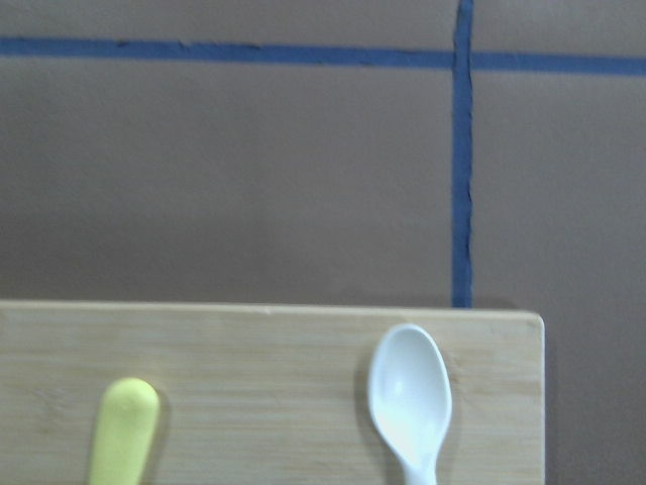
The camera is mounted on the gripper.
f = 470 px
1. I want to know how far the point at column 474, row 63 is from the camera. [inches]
9.1 in
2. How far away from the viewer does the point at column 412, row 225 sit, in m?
0.225 m
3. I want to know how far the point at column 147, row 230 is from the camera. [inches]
8.7 in
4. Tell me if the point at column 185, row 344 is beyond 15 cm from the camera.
yes
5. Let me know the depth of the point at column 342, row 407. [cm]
19.8 cm
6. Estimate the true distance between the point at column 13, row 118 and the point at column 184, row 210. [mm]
94 mm
